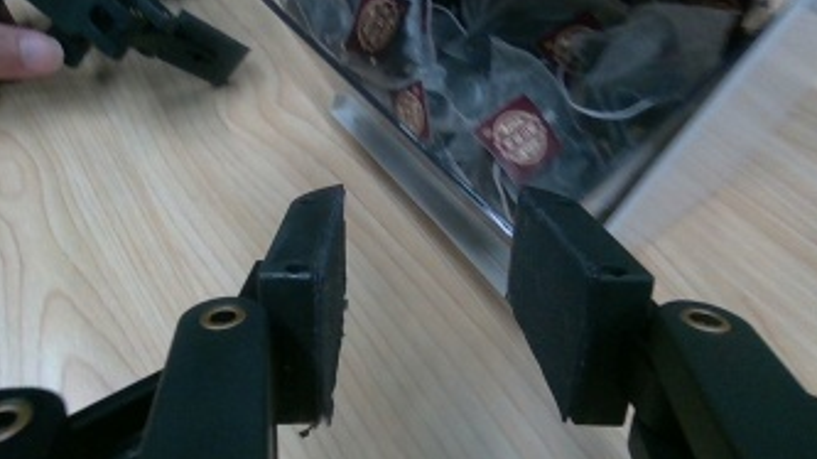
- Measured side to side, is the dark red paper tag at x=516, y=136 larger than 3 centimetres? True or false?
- false
